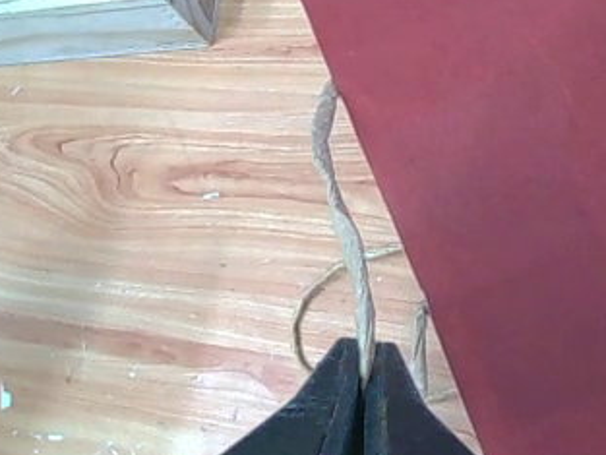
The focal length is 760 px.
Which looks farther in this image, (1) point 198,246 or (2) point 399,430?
(1) point 198,246

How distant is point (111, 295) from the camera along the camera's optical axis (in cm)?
42.6

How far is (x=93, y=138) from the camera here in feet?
1.519

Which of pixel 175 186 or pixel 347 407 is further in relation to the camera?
pixel 175 186

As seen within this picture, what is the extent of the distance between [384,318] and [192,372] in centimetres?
10.5

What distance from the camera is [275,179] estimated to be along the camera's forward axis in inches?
16.03

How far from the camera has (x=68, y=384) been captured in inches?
16.51

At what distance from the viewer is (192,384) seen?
390 millimetres

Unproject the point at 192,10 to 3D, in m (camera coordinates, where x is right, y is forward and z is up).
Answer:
(-0.059, 0.431, 0.119)

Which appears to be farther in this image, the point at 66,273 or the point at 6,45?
the point at 6,45

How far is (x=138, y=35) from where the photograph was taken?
450 millimetres

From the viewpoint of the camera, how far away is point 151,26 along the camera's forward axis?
1.430 feet

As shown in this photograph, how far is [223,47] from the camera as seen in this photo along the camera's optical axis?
1.465 feet

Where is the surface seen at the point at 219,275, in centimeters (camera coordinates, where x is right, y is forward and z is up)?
(-4.3, 40.3, -2.6)

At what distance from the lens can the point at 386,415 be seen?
0.328ft

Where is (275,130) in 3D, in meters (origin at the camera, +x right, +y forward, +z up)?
(-0.014, 0.416, 0.052)

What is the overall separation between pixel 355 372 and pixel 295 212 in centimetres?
27.7

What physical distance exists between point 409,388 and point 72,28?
39.2 centimetres

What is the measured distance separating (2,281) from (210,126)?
0.497 feet

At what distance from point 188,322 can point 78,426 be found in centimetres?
8.1

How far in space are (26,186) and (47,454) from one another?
15.9 centimetres

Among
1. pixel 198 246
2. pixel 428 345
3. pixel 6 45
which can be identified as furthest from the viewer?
pixel 6 45

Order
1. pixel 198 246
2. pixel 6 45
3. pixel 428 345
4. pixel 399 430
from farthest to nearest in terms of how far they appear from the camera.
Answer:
pixel 6 45
pixel 198 246
pixel 428 345
pixel 399 430
